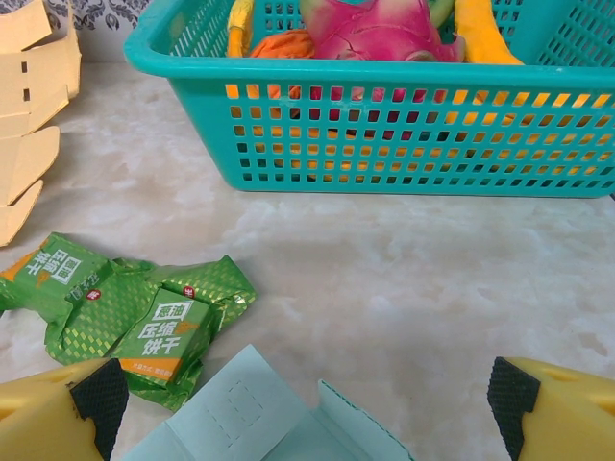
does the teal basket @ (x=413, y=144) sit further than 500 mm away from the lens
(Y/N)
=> N
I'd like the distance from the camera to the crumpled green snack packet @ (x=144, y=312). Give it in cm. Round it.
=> about 18 cm
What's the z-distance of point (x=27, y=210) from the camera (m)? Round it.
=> about 0.22 m
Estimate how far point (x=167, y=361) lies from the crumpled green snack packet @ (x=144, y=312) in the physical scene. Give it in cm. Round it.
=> about 3 cm
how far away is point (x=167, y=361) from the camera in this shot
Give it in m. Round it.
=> about 0.16 m
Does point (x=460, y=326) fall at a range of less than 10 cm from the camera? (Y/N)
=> N
